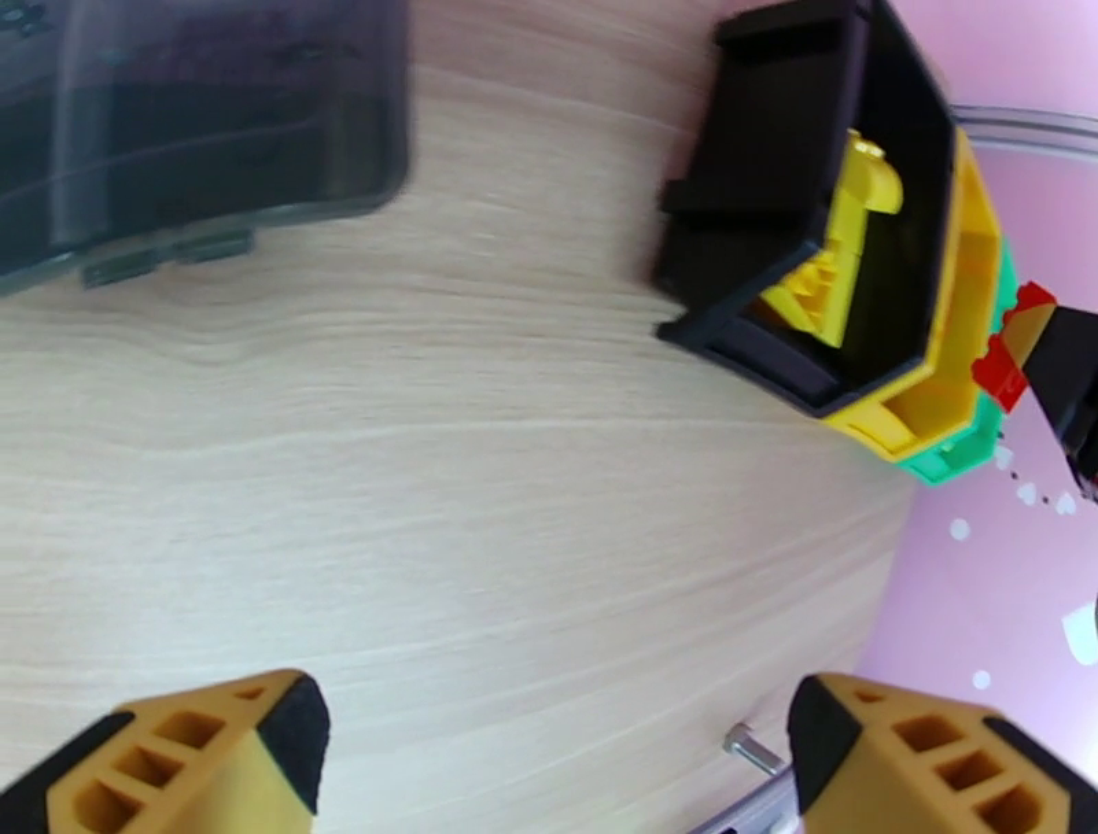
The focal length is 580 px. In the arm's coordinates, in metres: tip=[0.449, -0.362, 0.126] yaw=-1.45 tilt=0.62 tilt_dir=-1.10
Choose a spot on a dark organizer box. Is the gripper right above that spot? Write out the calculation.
Dark organizer box: pixel (814, 70)
Going straight down, the gripper lands at: (364, 497)
Gap right in the image: about 0.146 m
Gap up in the image: about 0.156 m
Image right, in the arm's axes = (cos(yaw), sin(yaw)) = (cos(-1.45), sin(-1.45)) = (0.121, -0.993)
Image up, in the arm's axes = (-sin(yaw), cos(yaw)) = (0.993, 0.121)
Move = gap right * image right + gap up * image up = 0.146 * (0.121, -0.993) + 0.156 * (0.993, 0.121) = (0.173, -0.126) m
New position = tip + move = (0.449, -0.362) + (0.173, -0.126) = (0.622, -0.488) m
Distance to move = sqrt(0.173^2 + (-0.126)^2) = 0.214 m
Lined up (within 0.02 m)? 0.214 >= 0.02, so no
